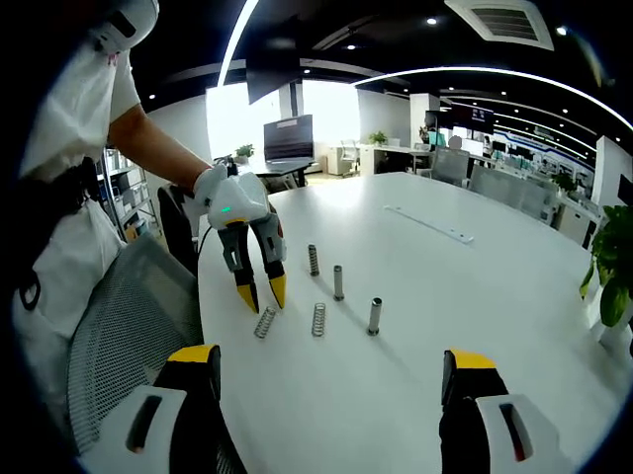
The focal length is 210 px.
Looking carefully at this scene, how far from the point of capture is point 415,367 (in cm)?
20.3

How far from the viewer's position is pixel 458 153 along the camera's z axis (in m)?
1.936

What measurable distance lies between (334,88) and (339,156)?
5.982 ft

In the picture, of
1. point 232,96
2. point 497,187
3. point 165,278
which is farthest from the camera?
point 232,96

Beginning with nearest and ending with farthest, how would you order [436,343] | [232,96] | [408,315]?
1. [436,343]
2. [408,315]
3. [232,96]

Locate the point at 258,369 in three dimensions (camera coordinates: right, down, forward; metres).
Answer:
(-0.081, 0.141, 0.214)

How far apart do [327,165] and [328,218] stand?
4.482 meters

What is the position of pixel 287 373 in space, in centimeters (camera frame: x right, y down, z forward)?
(-4.5, 14.1, 21.0)

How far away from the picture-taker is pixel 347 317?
0.283 m

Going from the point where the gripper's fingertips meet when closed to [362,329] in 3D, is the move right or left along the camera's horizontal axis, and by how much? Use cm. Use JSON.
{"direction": "right", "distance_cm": 4.4}

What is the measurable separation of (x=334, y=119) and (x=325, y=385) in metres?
5.173

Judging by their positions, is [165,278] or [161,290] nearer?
[161,290]

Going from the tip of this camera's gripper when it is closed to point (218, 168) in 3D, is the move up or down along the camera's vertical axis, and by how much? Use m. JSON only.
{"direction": "up", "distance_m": 0.158}

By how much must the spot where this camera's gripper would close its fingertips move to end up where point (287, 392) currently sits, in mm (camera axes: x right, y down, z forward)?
(-47, 92, 64)

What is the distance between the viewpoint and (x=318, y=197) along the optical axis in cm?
76.3

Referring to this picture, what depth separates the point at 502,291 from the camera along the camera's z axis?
28.2 cm

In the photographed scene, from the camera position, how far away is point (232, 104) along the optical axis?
3066 millimetres

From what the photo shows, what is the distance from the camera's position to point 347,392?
188mm

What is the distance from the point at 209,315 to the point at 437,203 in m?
0.763

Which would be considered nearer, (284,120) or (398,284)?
(398,284)

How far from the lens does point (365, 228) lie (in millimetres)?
522

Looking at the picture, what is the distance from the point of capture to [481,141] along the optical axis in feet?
6.400

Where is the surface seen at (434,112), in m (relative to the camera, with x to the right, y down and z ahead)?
(1.931, -2.498, 2.764)

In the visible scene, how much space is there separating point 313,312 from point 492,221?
26.13 inches

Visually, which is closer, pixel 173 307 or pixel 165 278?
pixel 173 307

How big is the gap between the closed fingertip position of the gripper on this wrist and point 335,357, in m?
0.122

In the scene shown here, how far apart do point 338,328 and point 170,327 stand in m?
0.257
